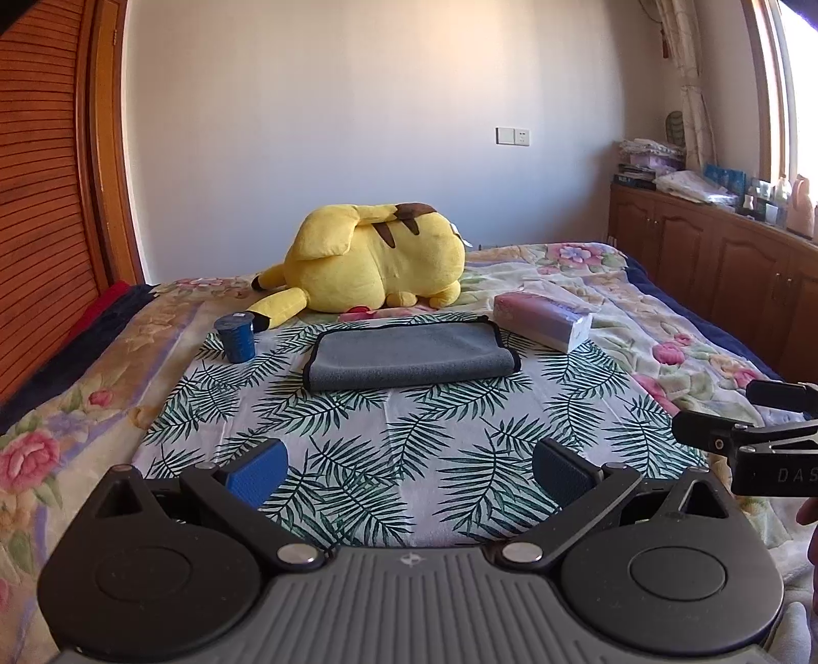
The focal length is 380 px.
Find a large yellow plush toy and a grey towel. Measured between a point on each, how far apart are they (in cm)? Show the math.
Large yellow plush toy: at (350, 257), depth ≈ 73.2 cm
Grey towel: at (390, 356), depth ≈ 55.1 cm
Offset across the image ≈ 21.5 cm
Depth offset = 73.2 − 55.1 = 18.1 cm
Straight-line distance = √(offset across the image² + depth offset²) = √(21.5² + 18.1²) = 28.1 cm
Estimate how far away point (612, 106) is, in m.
1.488
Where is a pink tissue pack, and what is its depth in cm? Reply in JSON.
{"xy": [561, 326], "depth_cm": 55.7}
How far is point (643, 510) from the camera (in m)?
0.081
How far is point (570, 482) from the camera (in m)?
0.103
